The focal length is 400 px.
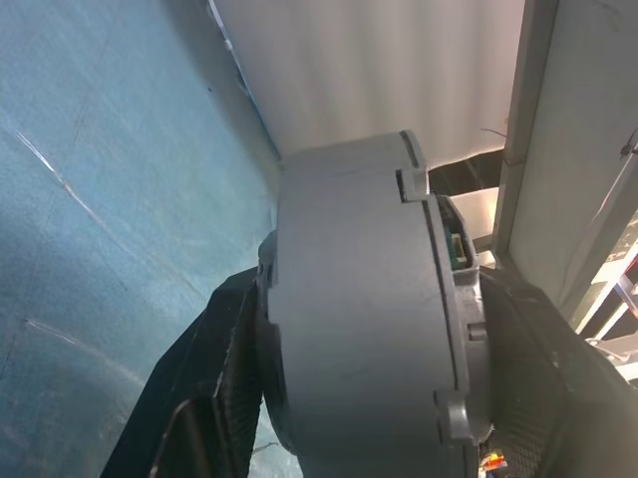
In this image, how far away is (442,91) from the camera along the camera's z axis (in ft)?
2.239

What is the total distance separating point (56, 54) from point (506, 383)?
23.0cm

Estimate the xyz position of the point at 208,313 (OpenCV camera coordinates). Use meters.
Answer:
(-0.022, 0.014, 0.077)

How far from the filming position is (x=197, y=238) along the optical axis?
0.922 feet

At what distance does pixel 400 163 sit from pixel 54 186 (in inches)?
5.69

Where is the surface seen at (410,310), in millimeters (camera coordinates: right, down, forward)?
(16, 12, 68)

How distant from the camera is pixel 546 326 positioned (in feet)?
0.221

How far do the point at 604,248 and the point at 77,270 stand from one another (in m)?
0.502

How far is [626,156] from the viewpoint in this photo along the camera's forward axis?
36.5 centimetres

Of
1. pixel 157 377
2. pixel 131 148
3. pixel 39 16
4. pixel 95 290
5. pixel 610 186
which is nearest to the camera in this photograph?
pixel 157 377

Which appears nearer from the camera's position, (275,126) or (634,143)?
(634,143)

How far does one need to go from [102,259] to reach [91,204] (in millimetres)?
26

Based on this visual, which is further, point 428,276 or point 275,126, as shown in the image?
point 275,126

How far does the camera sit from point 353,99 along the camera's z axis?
0.671 m

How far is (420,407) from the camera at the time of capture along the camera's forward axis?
66mm

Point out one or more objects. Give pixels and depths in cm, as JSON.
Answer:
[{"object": "lid", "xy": [451, 300], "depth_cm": 6.9}]

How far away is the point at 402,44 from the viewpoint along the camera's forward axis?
1.986 ft

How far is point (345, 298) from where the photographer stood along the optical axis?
69 mm
